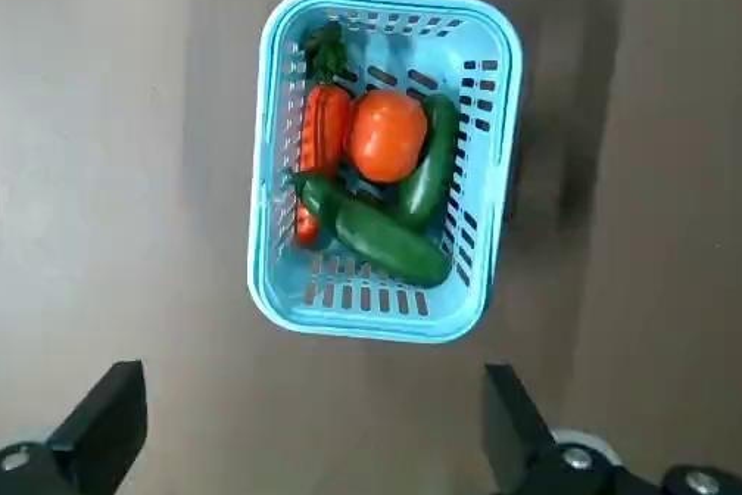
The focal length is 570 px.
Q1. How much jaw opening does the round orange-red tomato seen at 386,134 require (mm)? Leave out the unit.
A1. 69

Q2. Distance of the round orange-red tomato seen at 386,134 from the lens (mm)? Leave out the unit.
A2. 520

